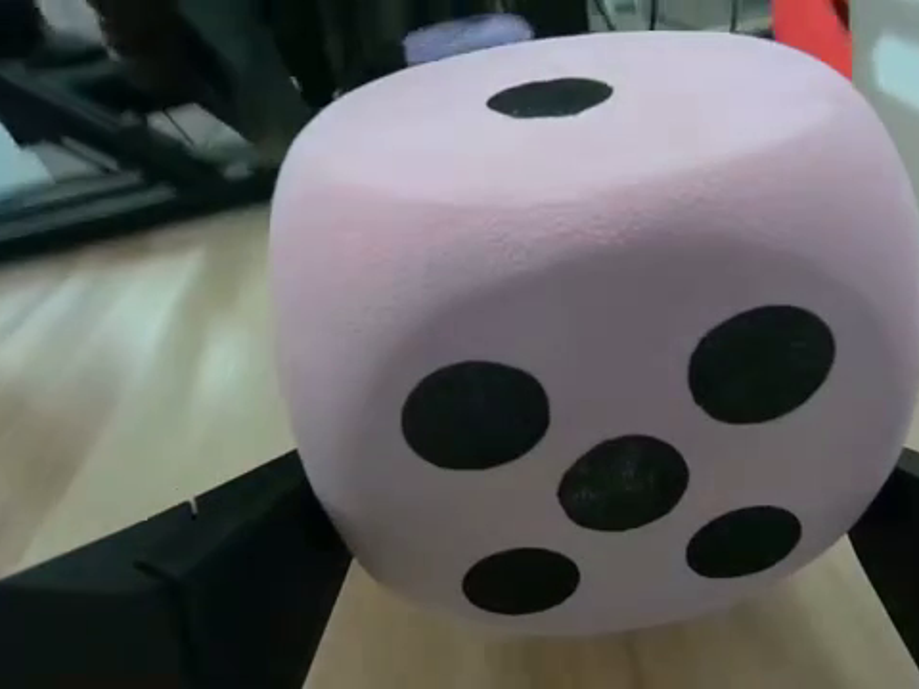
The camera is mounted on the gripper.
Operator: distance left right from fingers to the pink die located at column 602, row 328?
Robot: left by 0.005 m
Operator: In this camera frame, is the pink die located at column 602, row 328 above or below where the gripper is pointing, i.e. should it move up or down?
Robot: up
